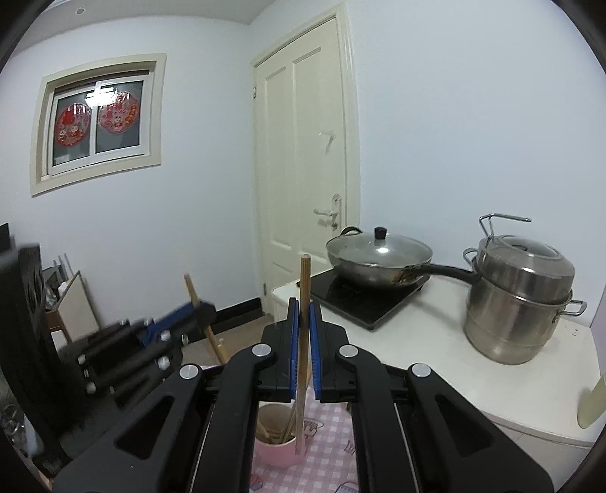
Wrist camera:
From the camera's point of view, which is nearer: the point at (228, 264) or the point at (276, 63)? point at (276, 63)
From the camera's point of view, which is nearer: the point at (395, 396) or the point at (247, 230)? point at (395, 396)
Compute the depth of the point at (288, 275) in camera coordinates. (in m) 1.57
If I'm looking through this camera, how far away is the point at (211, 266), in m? 1.65
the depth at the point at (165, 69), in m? 1.06
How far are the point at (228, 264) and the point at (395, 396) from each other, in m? 1.77
